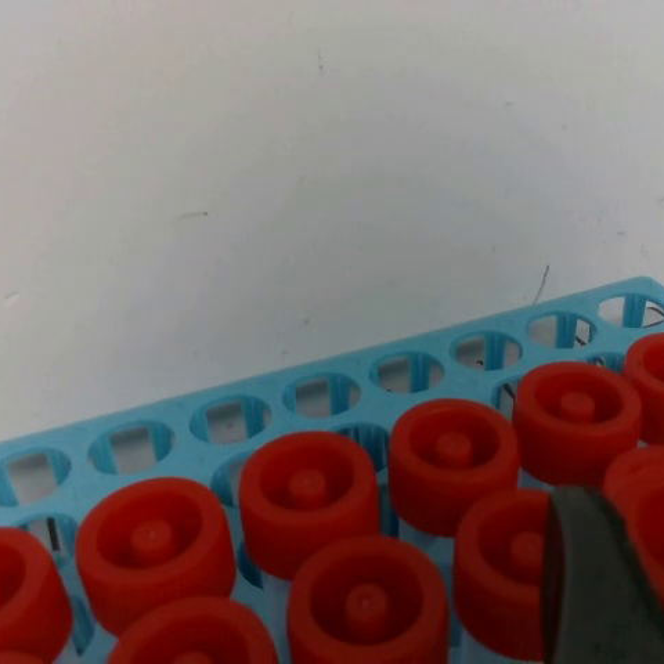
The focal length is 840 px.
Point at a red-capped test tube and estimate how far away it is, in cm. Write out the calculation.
Location: (309, 490)
Opposite edges: (248, 554), (378, 531)
Size in the image = sqrt((378 - 248)^2 + (554 - 531)^2) = 132 px
True size ≈ 2.6 cm
Distance from the camera = focal length * true size / size in the image = 840 * 2.6 / 132 = 16.5 cm
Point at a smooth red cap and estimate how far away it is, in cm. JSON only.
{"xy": [152, 547], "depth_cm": 15.9}
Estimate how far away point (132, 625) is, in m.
0.144
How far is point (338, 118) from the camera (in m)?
0.307
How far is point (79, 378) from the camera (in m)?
0.319
